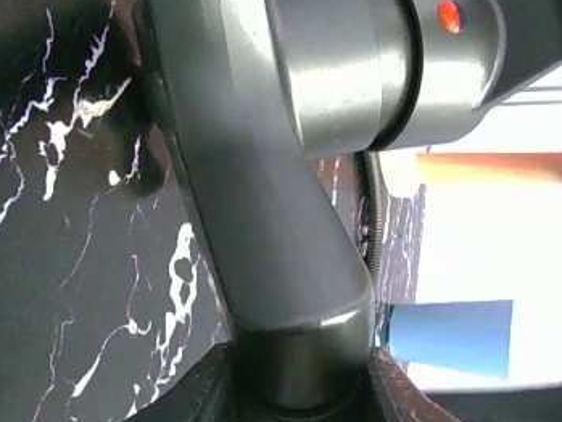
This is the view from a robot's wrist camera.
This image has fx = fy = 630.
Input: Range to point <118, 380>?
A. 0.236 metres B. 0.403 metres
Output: A
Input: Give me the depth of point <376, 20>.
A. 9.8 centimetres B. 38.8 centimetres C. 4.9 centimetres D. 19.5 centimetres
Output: D
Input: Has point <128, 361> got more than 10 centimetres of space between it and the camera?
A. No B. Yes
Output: B
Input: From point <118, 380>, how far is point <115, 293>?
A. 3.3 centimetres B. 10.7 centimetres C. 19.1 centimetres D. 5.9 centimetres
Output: A
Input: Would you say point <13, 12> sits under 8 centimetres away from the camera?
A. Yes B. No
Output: B
